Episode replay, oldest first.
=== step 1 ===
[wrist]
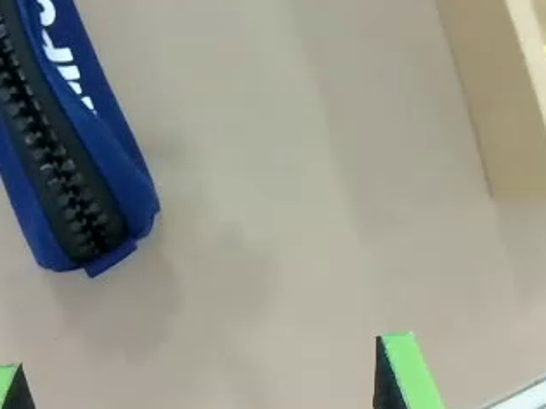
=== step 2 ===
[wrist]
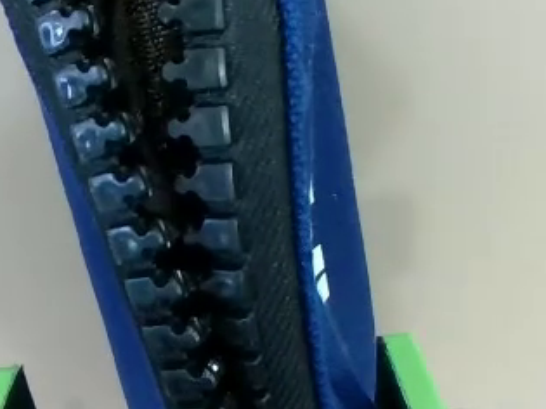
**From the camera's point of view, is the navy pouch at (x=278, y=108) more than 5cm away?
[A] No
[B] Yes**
B

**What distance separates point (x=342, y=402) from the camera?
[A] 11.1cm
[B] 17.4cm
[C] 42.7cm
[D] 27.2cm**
A

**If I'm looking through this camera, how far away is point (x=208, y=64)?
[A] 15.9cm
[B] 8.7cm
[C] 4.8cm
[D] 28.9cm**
B

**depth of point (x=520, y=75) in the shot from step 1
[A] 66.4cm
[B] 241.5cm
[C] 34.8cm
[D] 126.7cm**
C

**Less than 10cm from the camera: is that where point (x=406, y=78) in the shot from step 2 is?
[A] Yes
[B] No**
B

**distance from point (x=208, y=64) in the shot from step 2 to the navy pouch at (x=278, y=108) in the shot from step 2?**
1.2cm

